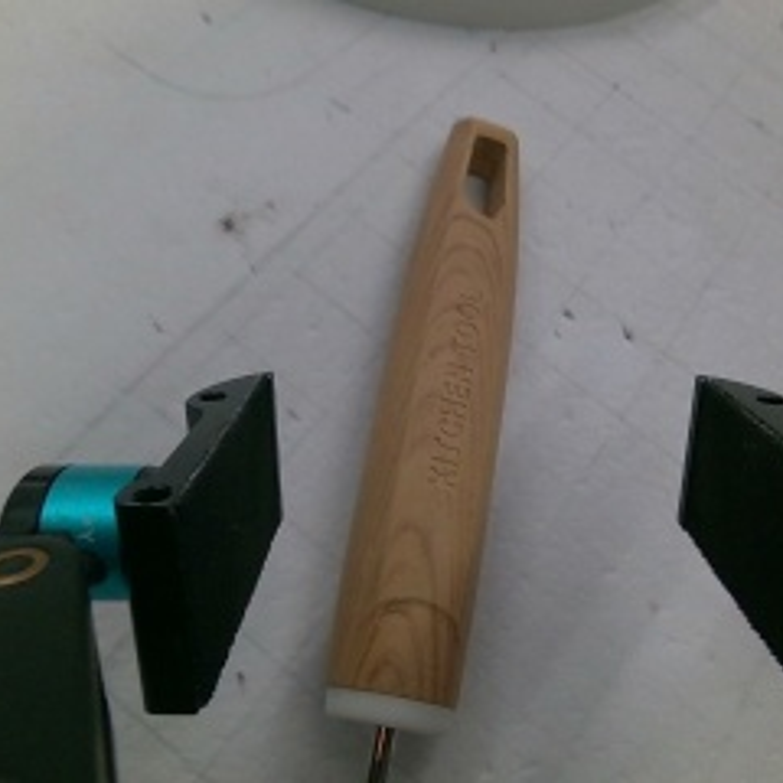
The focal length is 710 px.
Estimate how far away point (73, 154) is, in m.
0.149
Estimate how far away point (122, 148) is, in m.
0.152
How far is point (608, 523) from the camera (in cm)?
14.1
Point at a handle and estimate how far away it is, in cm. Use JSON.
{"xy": [402, 628], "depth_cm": 10.7}
